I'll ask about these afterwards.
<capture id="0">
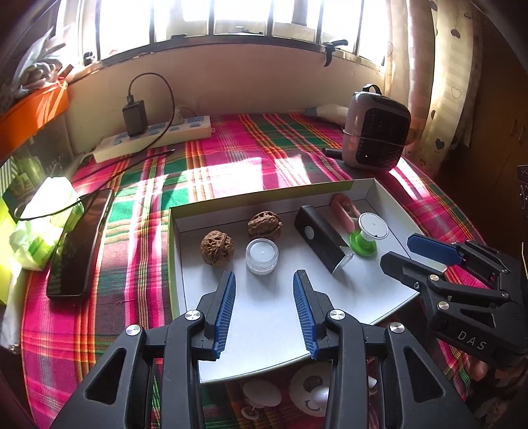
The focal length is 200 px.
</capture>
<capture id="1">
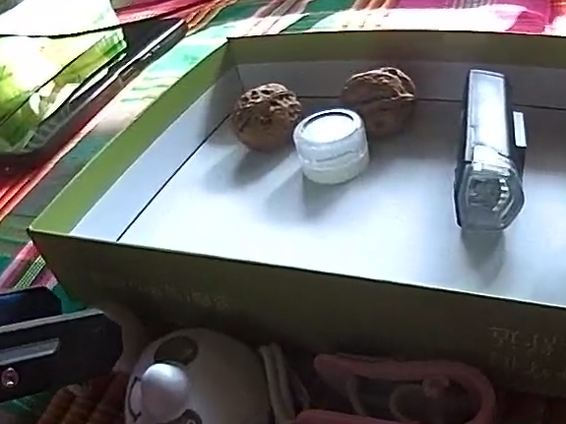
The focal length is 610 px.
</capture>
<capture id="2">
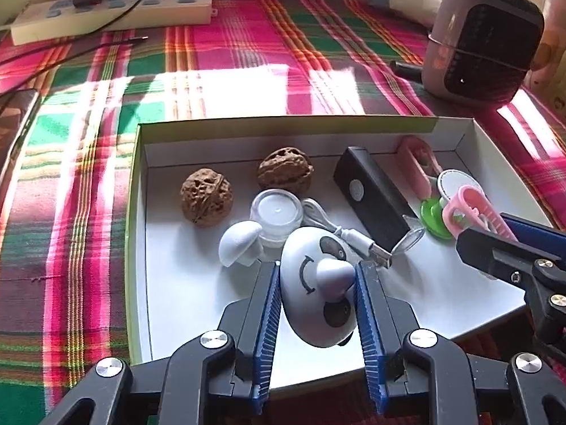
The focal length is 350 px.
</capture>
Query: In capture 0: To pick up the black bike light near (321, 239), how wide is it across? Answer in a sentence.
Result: Edge to edge, the black bike light near (321, 239) spans 29 mm.
